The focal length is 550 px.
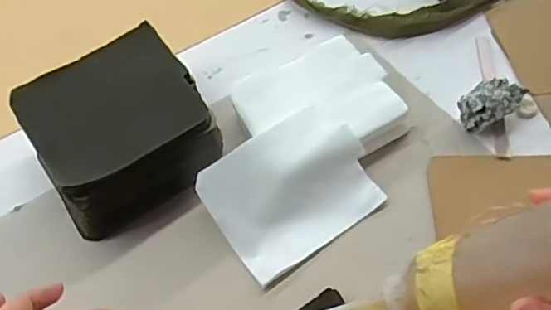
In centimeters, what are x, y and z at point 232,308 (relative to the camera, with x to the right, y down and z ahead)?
(-3.2, 11.4, 40.7)

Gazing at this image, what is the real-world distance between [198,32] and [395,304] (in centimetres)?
37.1

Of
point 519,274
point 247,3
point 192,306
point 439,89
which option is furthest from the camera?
point 247,3

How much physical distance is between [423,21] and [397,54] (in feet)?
0.13

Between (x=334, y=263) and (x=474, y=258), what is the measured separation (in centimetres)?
13.9

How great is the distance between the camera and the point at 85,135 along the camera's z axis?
1.400ft

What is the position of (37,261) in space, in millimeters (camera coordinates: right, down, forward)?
(-189, 85, 438)

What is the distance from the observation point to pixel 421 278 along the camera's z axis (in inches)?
12.41

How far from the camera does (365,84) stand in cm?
48.2

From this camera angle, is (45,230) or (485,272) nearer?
(485,272)

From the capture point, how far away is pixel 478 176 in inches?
18.13

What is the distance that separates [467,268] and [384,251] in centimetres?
12.3

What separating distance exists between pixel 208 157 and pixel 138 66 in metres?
0.10

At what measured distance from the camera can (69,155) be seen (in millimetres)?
417

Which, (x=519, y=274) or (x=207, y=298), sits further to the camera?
(x=207, y=298)

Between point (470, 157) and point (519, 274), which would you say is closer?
point (519, 274)

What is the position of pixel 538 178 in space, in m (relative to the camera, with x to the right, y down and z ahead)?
(0.218, 0.020, 0.457)

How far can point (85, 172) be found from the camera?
0.41 meters

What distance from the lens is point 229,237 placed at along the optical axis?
43.0 centimetres

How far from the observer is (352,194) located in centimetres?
44.7

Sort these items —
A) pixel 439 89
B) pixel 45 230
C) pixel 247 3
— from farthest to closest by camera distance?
pixel 247 3 → pixel 439 89 → pixel 45 230

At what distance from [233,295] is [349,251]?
0.311 feet

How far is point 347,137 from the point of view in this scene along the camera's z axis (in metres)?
0.45
